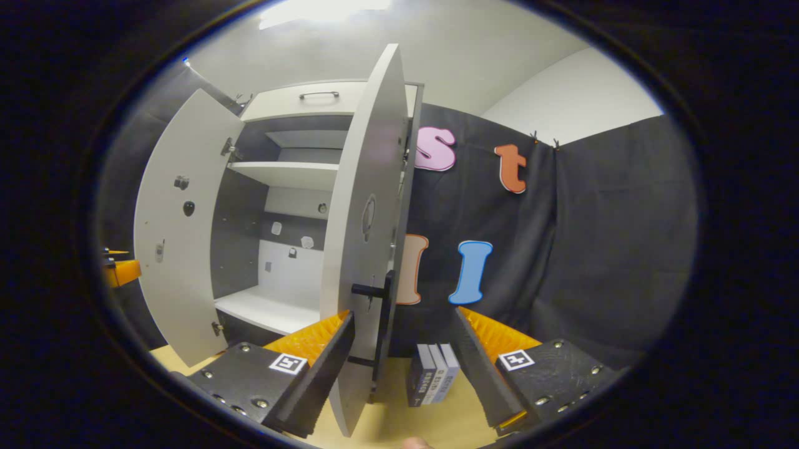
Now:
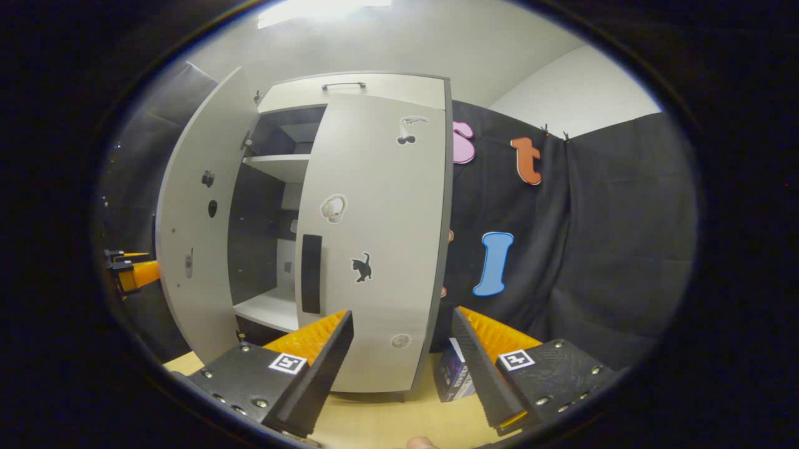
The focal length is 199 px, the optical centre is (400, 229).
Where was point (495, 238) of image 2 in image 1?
[473, 247]
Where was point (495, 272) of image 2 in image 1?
[473, 281]
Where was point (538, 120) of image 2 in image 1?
[527, 126]
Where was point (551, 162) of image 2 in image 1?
[538, 170]
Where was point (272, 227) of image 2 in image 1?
[254, 229]
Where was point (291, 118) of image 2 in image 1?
[273, 126]
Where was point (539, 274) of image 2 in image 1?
[520, 284]
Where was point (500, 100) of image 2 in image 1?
[493, 107]
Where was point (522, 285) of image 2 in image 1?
[501, 294]
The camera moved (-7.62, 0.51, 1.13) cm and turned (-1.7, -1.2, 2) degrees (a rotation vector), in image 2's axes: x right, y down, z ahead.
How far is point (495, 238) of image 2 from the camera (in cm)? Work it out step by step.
In image 1: (473, 247)
Lens distortion: too large to triangulate
Estimated depth ≈ 73.7 cm
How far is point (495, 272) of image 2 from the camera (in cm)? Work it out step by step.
In image 1: (473, 281)
Lens distortion: too large to triangulate
Estimated depth ≈ 75.0 cm
